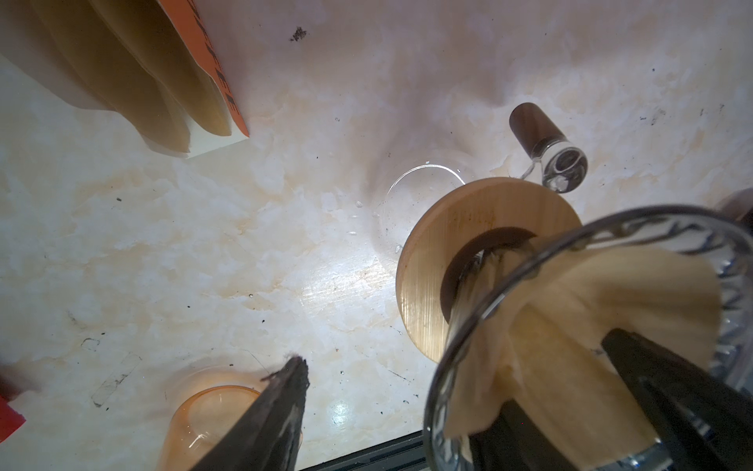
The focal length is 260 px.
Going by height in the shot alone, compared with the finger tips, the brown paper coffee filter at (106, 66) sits higher.
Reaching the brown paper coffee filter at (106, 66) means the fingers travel 13 cm to the left, 9 cm up and 8 cm forward.
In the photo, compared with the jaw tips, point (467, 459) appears lower.
